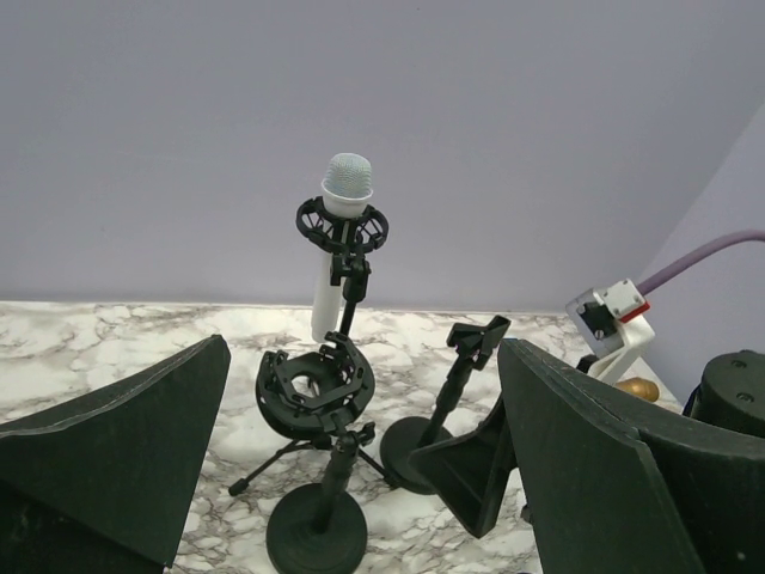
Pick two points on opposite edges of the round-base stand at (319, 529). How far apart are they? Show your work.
Physical span ≈ 10.7 cm
Opposite edges: (267, 529), (366, 529)
Apparent span = 366 − 267 = 99 px
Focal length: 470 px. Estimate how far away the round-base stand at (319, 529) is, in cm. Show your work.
Distance from the camera = focal length × physical span ÷ apparent span = 470 × 10.7 ÷ 99 = 50.8 cm
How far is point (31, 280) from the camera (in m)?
0.658
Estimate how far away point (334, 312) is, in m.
0.539
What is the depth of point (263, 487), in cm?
53.8
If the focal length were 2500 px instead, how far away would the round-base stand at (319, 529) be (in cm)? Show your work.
Distance from the camera = focal length × physical span ÷ apparent span = 2500 × 10.7 ÷ 99 = 270.2 cm
